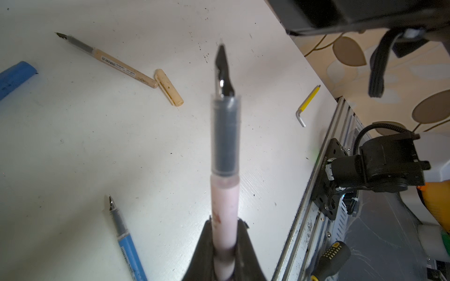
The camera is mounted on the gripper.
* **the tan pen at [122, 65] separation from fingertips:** 23.5 cm.
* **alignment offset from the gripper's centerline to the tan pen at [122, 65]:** 13.7 cm left and 7.7 cm up.
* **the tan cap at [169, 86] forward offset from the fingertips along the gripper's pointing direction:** 18.4 cm.
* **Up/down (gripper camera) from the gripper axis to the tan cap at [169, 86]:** Up.
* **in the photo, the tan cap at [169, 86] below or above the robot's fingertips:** Above.
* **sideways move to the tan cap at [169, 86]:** 8.0 cm left.
